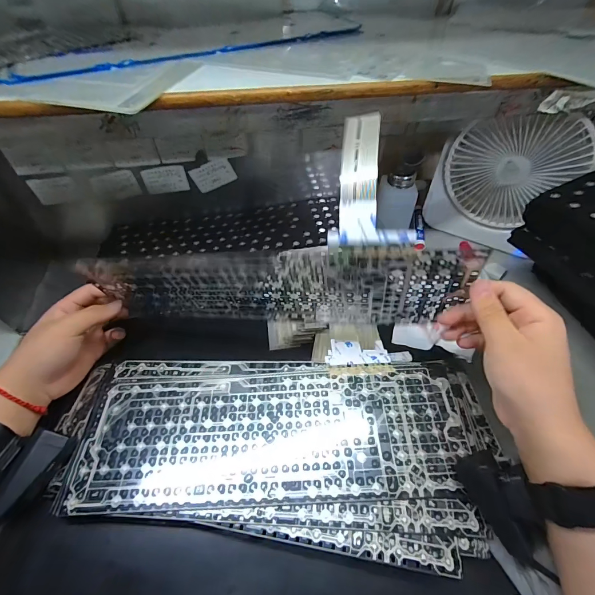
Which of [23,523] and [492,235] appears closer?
[23,523]

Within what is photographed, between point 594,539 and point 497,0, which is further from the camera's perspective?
point 497,0

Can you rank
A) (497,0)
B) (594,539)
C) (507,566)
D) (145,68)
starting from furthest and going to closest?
(497,0)
(145,68)
(507,566)
(594,539)

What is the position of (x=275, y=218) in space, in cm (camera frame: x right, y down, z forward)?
(-3.5, -12.5, 51.3)

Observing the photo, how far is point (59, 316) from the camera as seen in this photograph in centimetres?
34.1

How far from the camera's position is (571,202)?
34.1 cm

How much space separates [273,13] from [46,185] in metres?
0.408

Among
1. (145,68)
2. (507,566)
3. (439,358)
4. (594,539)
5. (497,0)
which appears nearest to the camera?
(594,539)

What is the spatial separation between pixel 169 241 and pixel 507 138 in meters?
0.479

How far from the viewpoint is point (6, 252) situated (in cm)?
42.6

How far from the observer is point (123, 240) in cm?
48.6

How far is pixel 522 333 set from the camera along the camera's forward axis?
260 millimetres

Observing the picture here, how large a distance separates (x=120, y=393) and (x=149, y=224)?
0.283 metres

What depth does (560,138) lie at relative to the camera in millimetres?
382

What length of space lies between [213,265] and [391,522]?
0.876ft

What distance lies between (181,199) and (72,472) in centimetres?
40.5

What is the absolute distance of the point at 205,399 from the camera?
1.115 feet

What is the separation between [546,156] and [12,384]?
2.118ft

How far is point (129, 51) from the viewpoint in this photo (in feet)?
1.138

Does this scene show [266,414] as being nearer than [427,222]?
Yes

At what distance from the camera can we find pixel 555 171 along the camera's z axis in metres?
0.408

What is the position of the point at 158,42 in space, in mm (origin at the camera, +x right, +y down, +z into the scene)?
(-157, -288, 367)

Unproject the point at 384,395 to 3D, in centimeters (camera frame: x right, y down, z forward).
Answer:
(8.9, 10.1, 33.5)
